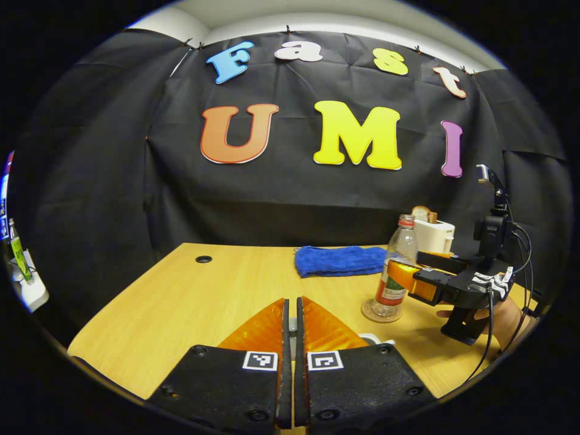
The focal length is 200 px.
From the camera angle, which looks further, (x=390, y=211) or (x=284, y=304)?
(x=390, y=211)

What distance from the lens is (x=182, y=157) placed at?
634mm

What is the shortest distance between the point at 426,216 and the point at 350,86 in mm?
644

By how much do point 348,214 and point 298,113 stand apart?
1.516ft

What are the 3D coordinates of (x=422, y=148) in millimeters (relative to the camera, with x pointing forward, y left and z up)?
(597, -527, 317)

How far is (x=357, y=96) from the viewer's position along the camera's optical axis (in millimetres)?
586

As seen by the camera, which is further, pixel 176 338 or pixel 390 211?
pixel 390 211

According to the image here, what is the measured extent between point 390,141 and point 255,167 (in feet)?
1.69

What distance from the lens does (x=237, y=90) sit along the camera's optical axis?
24.34 inches

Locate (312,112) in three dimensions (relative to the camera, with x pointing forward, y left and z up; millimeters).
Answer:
(615, -81, 442)

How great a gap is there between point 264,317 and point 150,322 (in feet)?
0.94

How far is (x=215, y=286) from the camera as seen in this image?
0.40 metres

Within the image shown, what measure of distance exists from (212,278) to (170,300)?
0.14 metres

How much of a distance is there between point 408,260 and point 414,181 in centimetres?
51.8

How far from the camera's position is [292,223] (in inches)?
26.43

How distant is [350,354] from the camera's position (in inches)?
2.38

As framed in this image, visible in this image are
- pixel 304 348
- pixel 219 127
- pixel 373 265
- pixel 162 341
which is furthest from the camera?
pixel 219 127

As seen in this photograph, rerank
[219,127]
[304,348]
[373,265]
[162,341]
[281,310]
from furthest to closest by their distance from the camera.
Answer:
[219,127] > [373,265] > [162,341] > [281,310] > [304,348]

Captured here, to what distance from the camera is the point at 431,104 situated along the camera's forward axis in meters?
0.56

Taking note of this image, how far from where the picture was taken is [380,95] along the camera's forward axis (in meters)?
0.58

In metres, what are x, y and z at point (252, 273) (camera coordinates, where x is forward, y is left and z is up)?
(0.475, 0.099, -0.166)

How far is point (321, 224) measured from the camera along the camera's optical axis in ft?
2.20

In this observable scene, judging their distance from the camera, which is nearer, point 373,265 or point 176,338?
point 176,338
